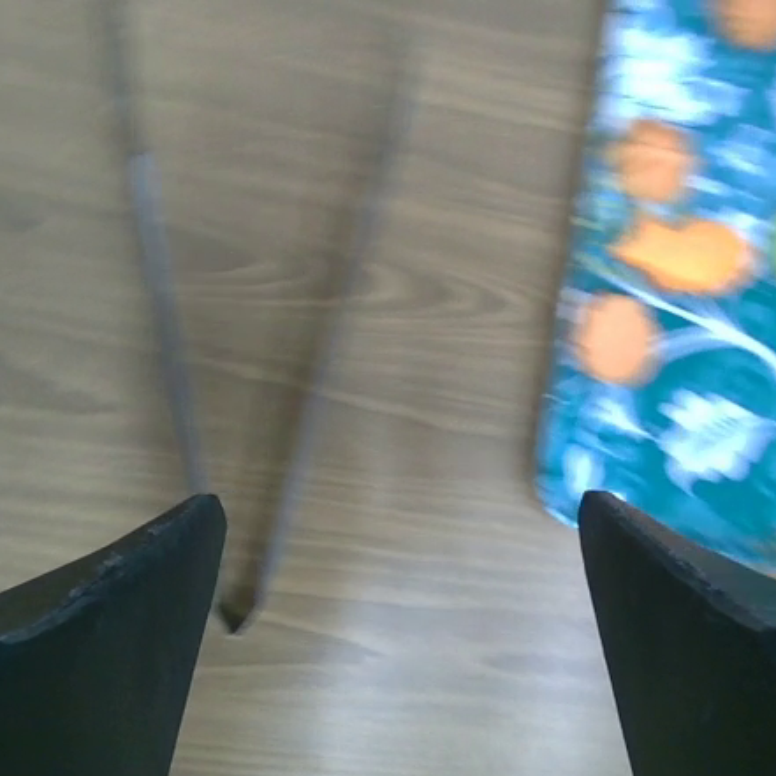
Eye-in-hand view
Prompt: Would you say the orange-brown cookie at (653,153) is wider than 60 mm?
1. No 2. Yes
Response: 1

Prompt: How much distance separates the camera from the orange cookie at (618,333)?
1. 306 mm 2. 579 mm
Response: 1

Prompt: How far into the scene is the teal floral tray at (715,440), counting from the camera?
1. 210 mm 2. 88 mm 3. 136 mm 4. 325 mm
Response: 4

